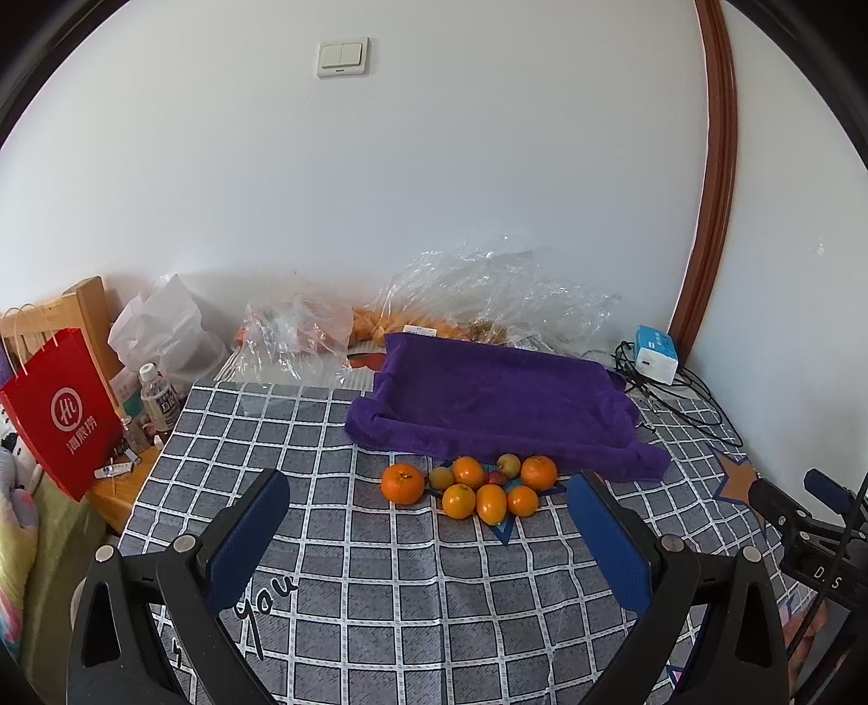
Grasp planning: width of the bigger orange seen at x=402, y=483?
4.2 centimetres.
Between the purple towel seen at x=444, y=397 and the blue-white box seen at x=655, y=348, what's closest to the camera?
The purple towel.
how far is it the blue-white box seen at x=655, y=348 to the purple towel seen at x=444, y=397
43.1 centimetres.
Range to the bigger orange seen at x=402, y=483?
30.1 centimetres.
